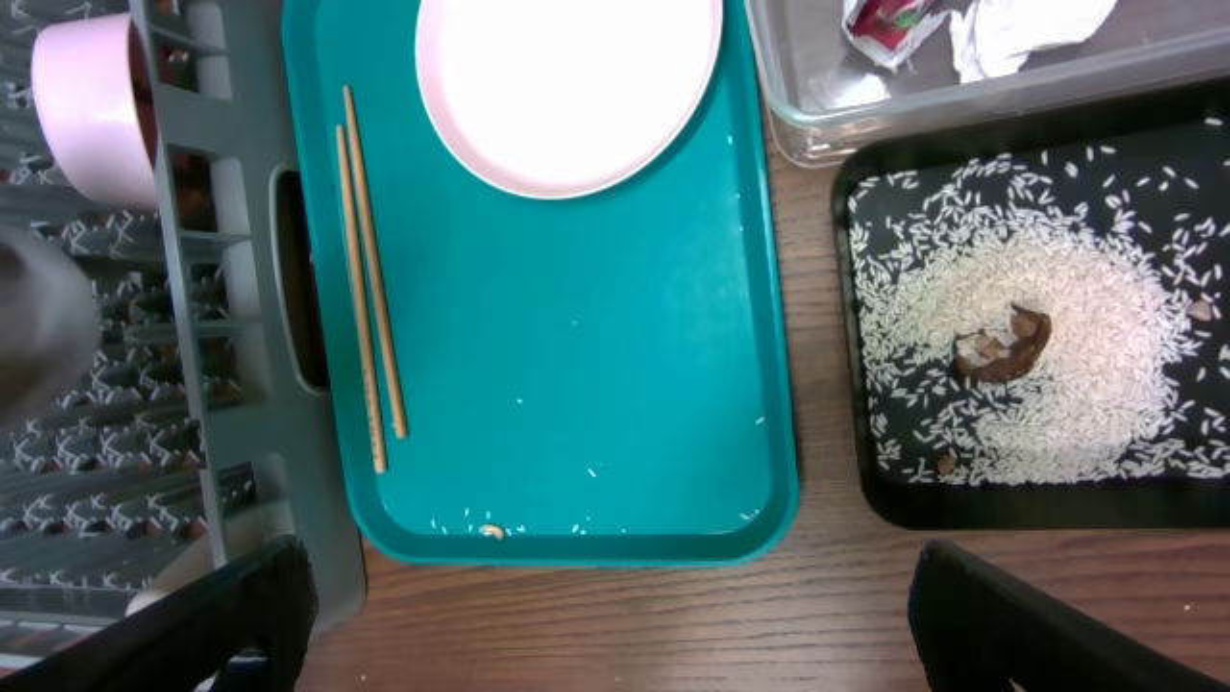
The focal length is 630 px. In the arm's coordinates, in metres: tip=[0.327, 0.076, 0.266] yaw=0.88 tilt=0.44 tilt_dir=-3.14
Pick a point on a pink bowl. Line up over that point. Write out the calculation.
Pink bowl: pixel (87, 66)
Going straight down, the gripper lands at: (749, 362)
Gap right in the picture ≈ -0.340 m
Gap up in the picture ≈ 0.159 m
Picture right, in the arm's axes = (cos(yaw), sin(yaw)) = (cos(0.88), sin(0.88)) = (0.637, 0.771)
Picture up, in the arm's axes = (-sin(yaw), cos(yaw)) = (-0.771, 0.637)
Move = gap right × picture right + gap up × picture up = -0.340 × (0.637, 0.771) + 0.159 × (-0.771, 0.637) = (-0.339, -0.161) m
Goal = tip + move = (0.327, 0.076) + (-0.339, -0.161) = (-0.012, -0.085) m
Distance to move = √((-0.339)² + (-0.161)²) = 0.375 m
Lined up before the move (within 0.02 m)? 0.375 ≥ 0.02, so no
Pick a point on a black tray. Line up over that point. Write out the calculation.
Black tray: pixel (1173, 500)
Going straight down, the gripper lands at: (749, 362)
Gap right in the picture ≈ 0.199 m
Gap up in the picture ≈ -0.057 m
Picture right, in the arm's axes = (cos(yaw), sin(yaw)) = (cos(0.88), sin(0.88)) = (0.637, 0.771)
Picture up, in the arm's axes = (-sin(yaw), cos(yaw)) = (-0.771, 0.637)
Move = gap right × picture right + gap up × picture up = 0.199 × (0.637, 0.771) + (-0.057) × (-0.771, 0.637) = (0.171, 0.117) m
Goal = tip + move = (0.327, 0.076) + (0.171, 0.117) = (0.498, 0.193) m
Distance to move = √(0.171² + 0.117²) = 0.207 m
Lined up before the move (within 0.02 m)? 0.207 ≥ 0.02, so no
